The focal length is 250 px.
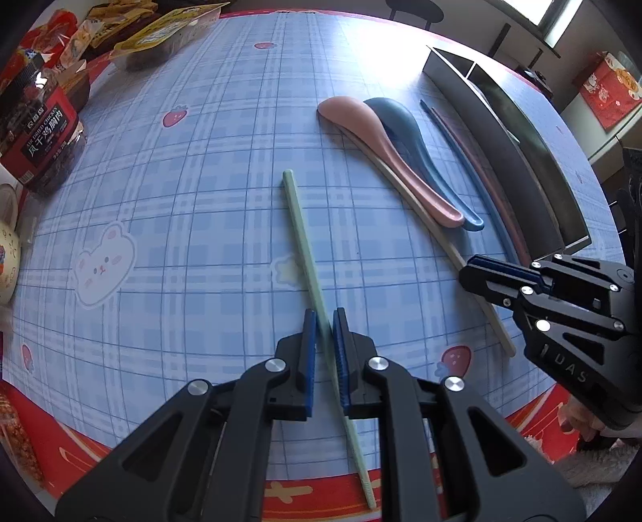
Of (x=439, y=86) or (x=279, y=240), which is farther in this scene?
(x=439, y=86)

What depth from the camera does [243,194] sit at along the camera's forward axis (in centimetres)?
14.8

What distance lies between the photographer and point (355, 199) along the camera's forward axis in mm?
156

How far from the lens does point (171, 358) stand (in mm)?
113

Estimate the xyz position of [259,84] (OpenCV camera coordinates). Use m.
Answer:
(-0.058, -0.164, 0.187)

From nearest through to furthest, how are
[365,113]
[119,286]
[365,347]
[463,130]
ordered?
[365,347], [119,286], [365,113], [463,130]

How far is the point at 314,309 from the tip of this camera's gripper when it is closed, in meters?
0.008

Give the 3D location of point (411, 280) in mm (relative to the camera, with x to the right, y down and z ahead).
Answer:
(55, 14, 143)

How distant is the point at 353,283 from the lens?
13.8cm

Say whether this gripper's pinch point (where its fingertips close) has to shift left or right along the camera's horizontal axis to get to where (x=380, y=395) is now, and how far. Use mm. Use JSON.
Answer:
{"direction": "right", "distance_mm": 19}

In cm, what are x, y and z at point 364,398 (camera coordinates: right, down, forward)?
(1.3, 4.3, 6.5)

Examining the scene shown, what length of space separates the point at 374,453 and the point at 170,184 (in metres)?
0.218

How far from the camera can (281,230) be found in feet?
0.470

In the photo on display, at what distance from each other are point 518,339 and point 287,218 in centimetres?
19.4

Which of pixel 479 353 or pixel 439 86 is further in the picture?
pixel 439 86

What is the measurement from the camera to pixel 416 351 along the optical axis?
12.9 centimetres

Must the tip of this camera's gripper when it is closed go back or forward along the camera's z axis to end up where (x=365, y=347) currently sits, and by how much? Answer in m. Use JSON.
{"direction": "back", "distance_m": 0.042}

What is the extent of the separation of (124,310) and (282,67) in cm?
26.1

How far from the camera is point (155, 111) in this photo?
168 mm

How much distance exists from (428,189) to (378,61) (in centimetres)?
20.7

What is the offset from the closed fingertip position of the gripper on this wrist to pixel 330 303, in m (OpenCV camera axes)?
(0.006, -0.010, 0.003)

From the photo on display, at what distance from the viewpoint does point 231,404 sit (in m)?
0.061

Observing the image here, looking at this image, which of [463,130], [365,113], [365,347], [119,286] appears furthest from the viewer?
[463,130]

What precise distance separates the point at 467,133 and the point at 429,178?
105 mm

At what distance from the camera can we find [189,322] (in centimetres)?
12.1

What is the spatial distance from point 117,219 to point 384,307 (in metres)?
0.192
